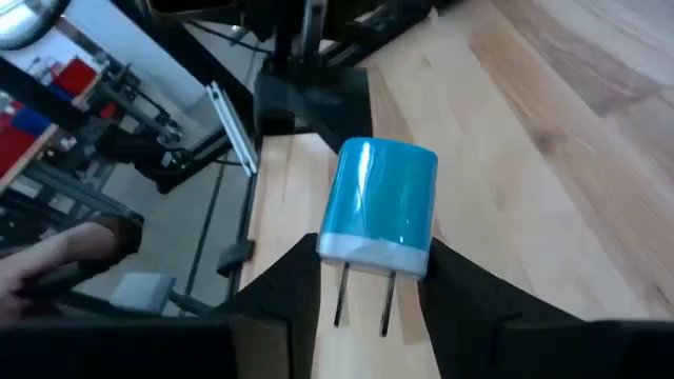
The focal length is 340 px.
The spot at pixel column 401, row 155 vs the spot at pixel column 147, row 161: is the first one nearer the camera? yes
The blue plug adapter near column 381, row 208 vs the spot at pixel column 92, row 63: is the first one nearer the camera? yes
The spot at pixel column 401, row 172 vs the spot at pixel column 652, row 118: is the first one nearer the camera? yes
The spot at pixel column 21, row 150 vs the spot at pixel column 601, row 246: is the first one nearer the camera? no
